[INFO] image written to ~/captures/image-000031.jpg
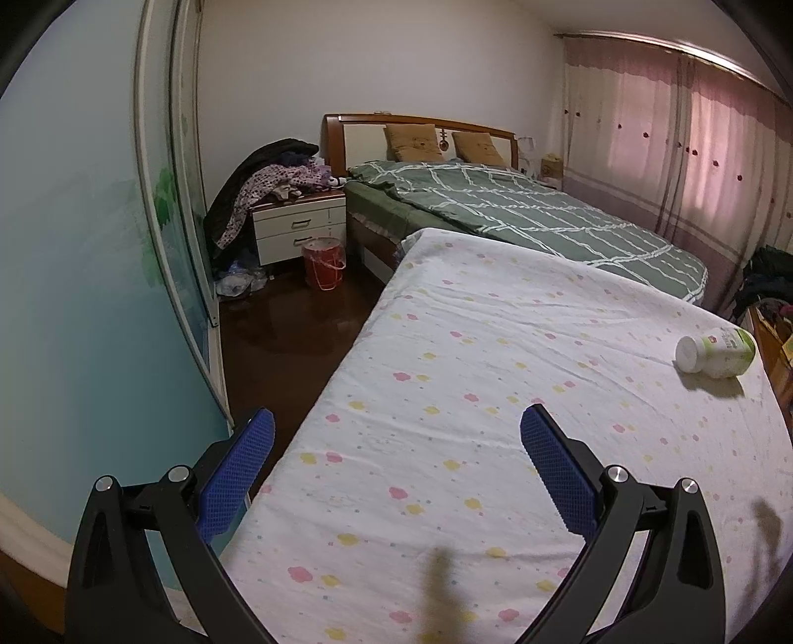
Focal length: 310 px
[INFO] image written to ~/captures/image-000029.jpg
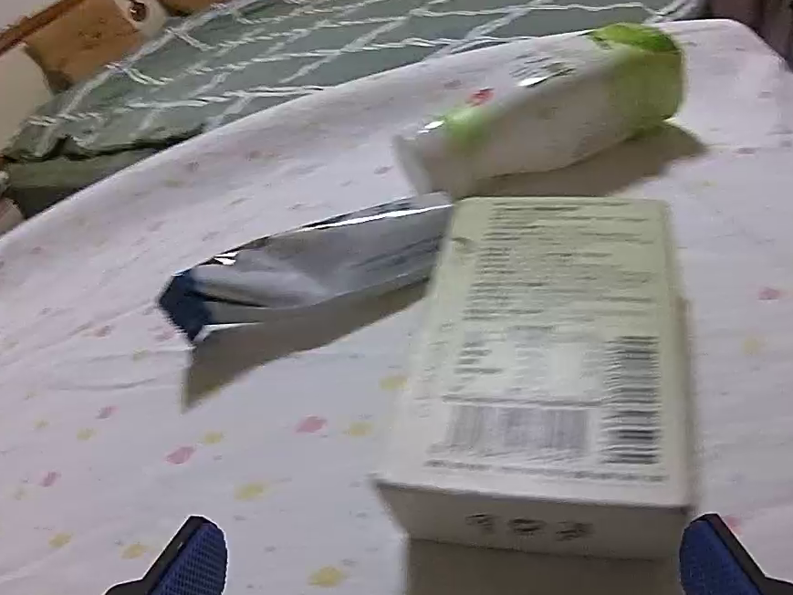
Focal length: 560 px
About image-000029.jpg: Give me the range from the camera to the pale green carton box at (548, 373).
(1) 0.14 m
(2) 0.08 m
1
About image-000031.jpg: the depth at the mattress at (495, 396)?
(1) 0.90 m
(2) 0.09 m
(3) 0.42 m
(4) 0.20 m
4
